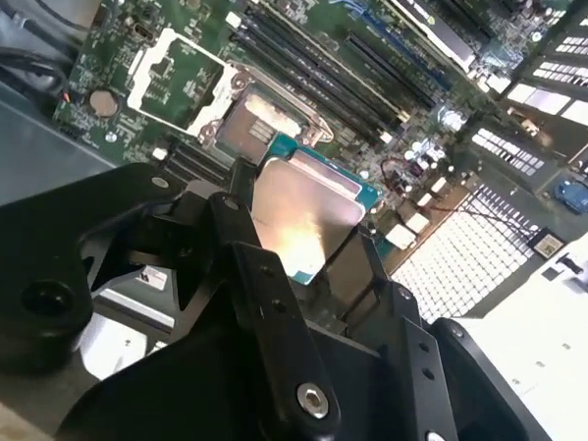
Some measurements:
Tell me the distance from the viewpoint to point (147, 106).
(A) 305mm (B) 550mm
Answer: A
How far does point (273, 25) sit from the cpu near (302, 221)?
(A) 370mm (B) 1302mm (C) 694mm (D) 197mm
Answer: D
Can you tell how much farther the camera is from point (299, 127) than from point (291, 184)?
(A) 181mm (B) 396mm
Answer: A
